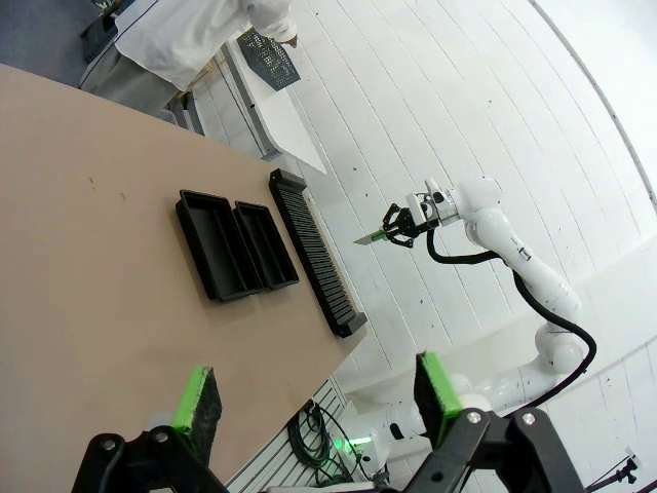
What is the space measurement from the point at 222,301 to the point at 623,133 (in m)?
2.362

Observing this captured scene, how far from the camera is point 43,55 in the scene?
1.421 metres

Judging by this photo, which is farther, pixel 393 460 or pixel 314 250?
pixel 393 460

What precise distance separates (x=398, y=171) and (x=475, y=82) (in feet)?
2.443

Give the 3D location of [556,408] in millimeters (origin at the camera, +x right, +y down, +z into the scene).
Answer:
(1312, 897, 1700)

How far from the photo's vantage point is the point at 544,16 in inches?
69.80

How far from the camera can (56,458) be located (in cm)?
22.6

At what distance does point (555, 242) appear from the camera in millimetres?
1788

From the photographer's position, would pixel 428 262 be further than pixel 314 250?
Yes

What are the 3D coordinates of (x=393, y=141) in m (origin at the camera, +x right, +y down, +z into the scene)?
(0.396, -0.650, 2.115)

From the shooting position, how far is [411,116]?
6.842ft

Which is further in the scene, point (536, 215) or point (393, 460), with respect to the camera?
point (393, 460)

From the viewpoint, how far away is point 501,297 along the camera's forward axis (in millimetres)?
1900

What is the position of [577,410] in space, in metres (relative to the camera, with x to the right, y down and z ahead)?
(1.445, 0.919, 1.656)

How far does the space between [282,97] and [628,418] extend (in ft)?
8.854

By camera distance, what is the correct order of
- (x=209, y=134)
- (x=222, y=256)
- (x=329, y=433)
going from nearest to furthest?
1. (x=222, y=256)
2. (x=329, y=433)
3. (x=209, y=134)

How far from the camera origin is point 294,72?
1610 mm

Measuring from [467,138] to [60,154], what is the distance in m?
2.043

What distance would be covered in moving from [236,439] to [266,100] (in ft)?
4.234

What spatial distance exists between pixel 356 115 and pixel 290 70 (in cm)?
69.9

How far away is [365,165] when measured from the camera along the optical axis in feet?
7.089

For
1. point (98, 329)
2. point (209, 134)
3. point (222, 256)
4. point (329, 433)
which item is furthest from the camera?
point (209, 134)

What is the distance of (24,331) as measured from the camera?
257mm
